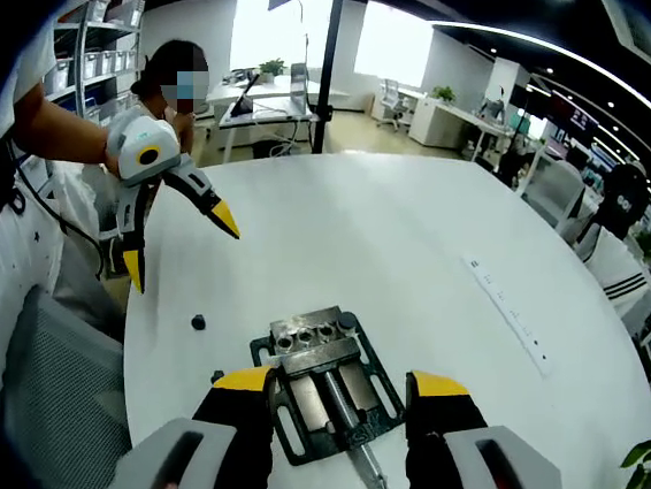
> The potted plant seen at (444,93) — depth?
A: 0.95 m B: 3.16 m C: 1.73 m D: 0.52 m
B: 3.16 m
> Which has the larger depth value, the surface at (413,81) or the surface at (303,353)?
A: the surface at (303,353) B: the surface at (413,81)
B: the surface at (413,81)
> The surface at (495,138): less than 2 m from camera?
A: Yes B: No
B: No
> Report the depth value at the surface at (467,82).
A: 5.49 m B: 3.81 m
B: 3.81 m
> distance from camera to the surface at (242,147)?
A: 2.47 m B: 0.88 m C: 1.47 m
A: 2.47 m
